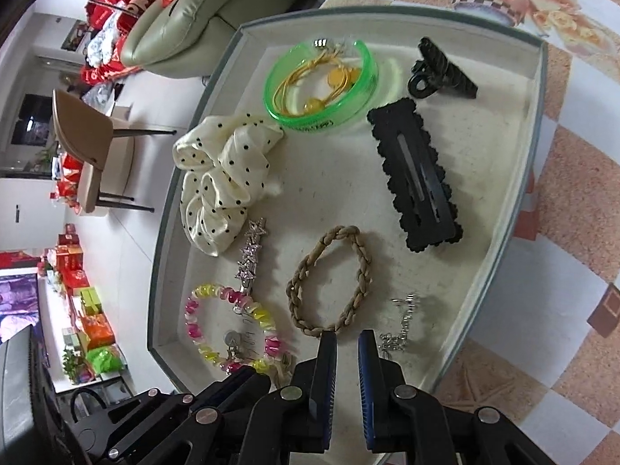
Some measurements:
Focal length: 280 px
(1) Suppose the black scalloped clip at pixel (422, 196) gets bumped rightward in the photo. Does that move it toward the centre?
Solution: no
(2) If the camera pans right, will the black scalloped clip drift toward the middle of the frame?
Solution: yes
